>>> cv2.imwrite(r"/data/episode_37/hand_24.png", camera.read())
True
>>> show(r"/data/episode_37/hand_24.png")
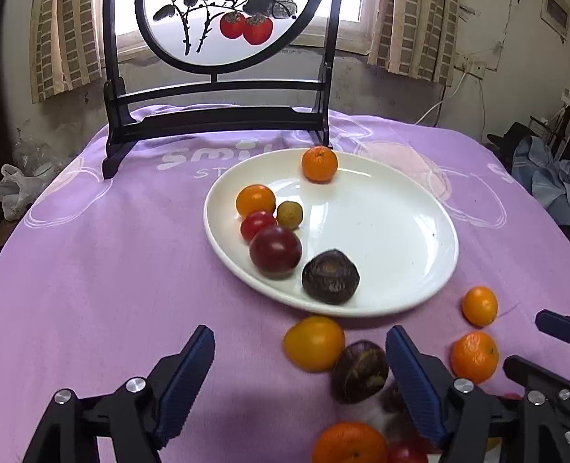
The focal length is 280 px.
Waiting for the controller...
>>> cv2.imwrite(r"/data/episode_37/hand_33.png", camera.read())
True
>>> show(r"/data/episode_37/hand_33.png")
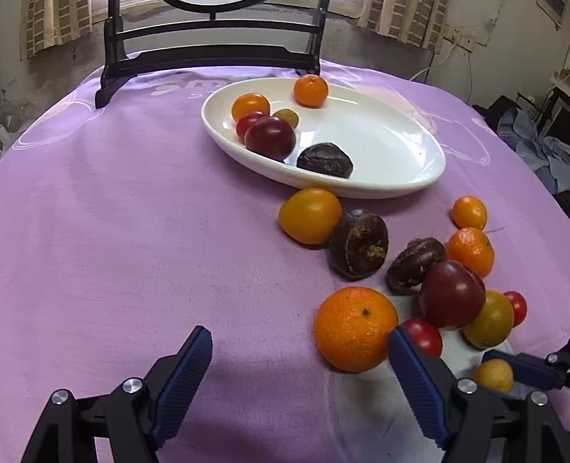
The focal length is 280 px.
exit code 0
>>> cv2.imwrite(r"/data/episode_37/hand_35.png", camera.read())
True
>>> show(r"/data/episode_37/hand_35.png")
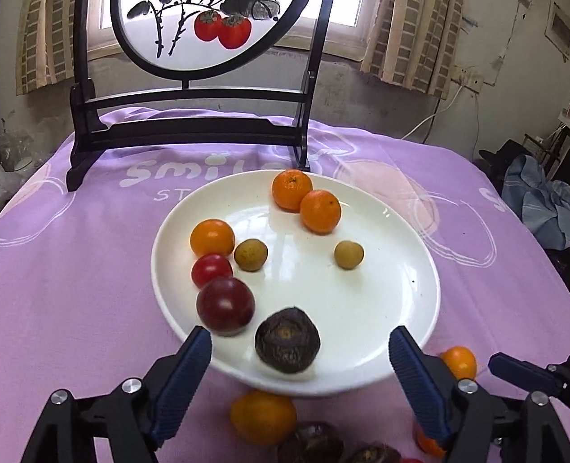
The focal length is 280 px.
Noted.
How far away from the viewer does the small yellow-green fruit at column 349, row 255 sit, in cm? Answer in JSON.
{"estimate_cm": 24.5}
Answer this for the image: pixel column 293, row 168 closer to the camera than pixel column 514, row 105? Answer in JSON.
{"estimate": true}
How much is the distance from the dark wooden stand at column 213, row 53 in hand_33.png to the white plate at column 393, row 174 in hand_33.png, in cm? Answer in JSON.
{"estimate_cm": 35.3}
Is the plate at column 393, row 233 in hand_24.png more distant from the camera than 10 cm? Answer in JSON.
{"estimate": true}
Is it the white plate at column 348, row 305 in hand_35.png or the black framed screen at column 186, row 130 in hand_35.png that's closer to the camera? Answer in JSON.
{"estimate": "white plate"}
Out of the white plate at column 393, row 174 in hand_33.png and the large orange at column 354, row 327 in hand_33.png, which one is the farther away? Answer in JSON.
{"estimate": "white plate"}
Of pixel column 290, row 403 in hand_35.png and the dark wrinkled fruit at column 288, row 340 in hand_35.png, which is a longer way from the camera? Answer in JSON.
{"estimate": "dark wrinkled fruit at column 288, row 340 in hand_35.png"}
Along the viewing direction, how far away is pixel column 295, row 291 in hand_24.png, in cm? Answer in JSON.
{"estimate_cm": 21.0}
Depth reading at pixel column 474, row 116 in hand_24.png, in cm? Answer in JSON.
{"estimate_cm": 98.7}
